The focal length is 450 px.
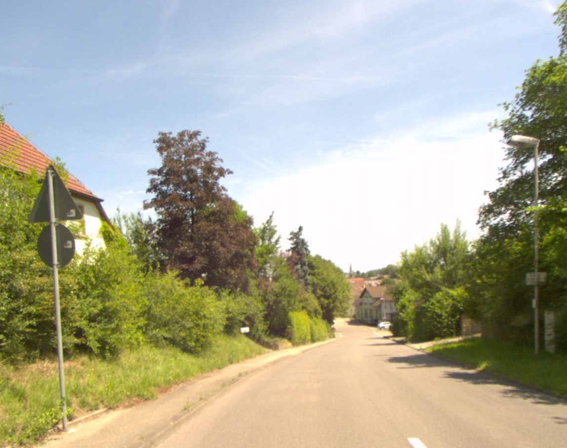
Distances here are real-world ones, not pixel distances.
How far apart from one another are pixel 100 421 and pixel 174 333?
7265 mm

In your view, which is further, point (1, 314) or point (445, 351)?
point (445, 351)

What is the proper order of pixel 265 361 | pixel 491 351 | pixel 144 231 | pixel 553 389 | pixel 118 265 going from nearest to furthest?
pixel 553 389
pixel 118 265
pixel 491 351
pixel 265 361
pixel 144 231

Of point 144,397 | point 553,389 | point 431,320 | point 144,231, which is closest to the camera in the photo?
point 144,397

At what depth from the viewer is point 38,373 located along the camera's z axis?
760cm

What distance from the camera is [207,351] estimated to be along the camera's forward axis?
15920mm

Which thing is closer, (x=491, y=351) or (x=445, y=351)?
(x=491, y=351)

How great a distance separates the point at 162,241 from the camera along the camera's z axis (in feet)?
75.1

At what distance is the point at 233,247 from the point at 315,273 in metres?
54.6

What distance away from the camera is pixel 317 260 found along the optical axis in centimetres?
7815

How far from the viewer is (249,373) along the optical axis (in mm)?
13331

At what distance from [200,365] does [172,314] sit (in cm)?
187

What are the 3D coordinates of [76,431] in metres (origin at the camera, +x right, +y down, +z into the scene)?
(-3.10, 3.02, 5.93)

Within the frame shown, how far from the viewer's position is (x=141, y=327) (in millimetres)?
12504

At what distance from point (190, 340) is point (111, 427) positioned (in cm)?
798

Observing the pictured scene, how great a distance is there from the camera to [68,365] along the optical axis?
28.3 feet

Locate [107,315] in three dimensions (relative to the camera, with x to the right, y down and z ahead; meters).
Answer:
(-3.96, 1.99, 9.55)

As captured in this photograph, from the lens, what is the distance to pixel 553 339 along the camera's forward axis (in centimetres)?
1361

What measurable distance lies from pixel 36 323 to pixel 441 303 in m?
27.2

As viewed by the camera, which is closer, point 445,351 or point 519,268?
point 519,268

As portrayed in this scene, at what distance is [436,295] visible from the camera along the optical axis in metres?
31.2

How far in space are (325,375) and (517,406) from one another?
607 cm

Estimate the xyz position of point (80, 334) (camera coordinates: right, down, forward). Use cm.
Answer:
(-427, 224, 877)
